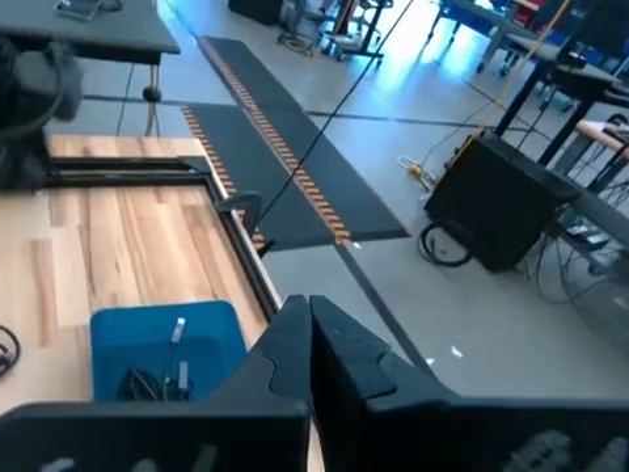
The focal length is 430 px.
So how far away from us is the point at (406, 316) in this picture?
211 centimeters
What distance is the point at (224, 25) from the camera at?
464 centimeters
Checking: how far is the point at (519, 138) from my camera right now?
378 centimeters
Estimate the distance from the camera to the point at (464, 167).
258 centimeters
